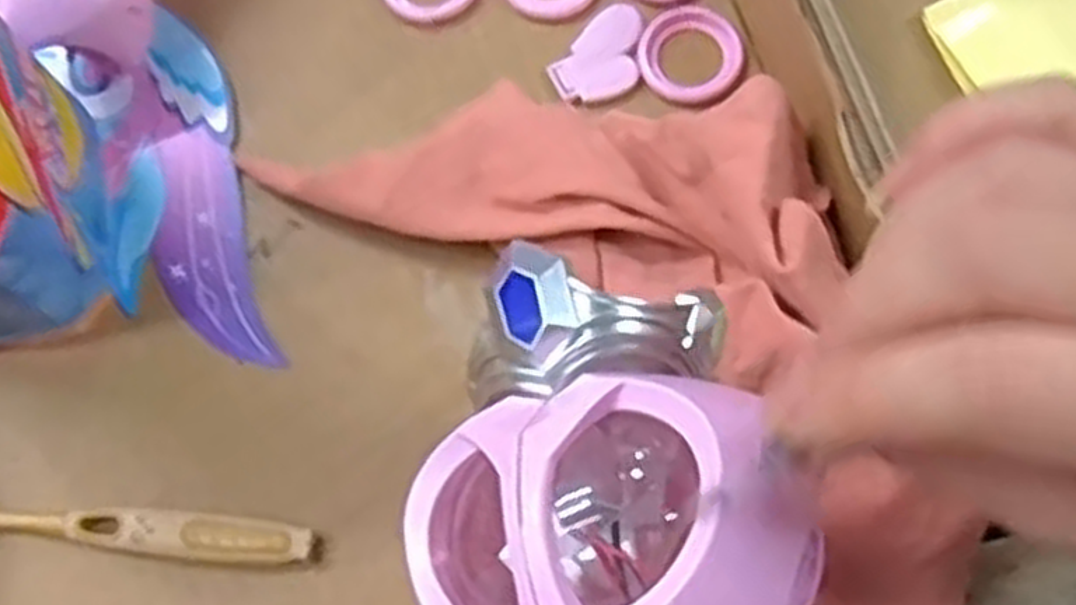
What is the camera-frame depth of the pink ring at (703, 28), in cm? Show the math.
Edge pixels: (636, 55), (746, 55)
Physical span across the line of sight ~ 4.0 cm
Apparent span = 746 - 636 = 110 px
Focal length ~ 1110 px
Depth = focal length * physical span / apparent span = 1110 * 4.0 / 110 = 40.4 cm
